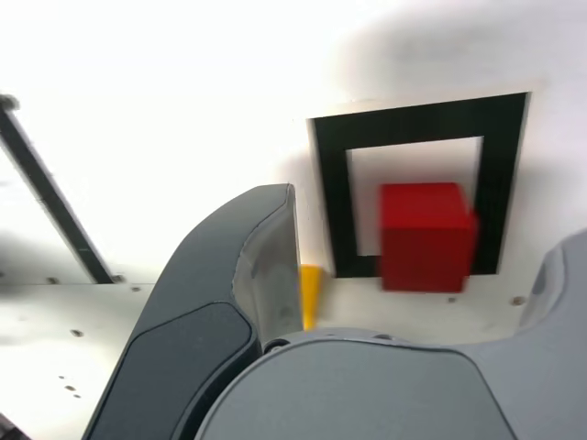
Question: Between the red cube at (426, 235) and the yellow cube at (311, 295), which is at greater depth?
(A) the yellow cube (B) the red cube
Answer: (A) the yellow cube

Question: Between the straight black strip at (51, 201) and pixel (71, 306), which is at greater depth?
(A) pixel (71, 306) (B) the straight black strip at (51, 201)
Answer: (A) pixel (71, 306)

Question: Between pixel (528, 108) and pixel (64, 272), which is at greater depth?
(A) pixel (64, 272) (B) pixel (528, 108)
Answer: (A) pixel (64, 272)

Question: Between pixel (423, 44) and pixel (118, 228), which is at greater depth?
(A) pixel (423, 44) (B) pixel (118, 228)
Answer: (B) pixel (118, 228)

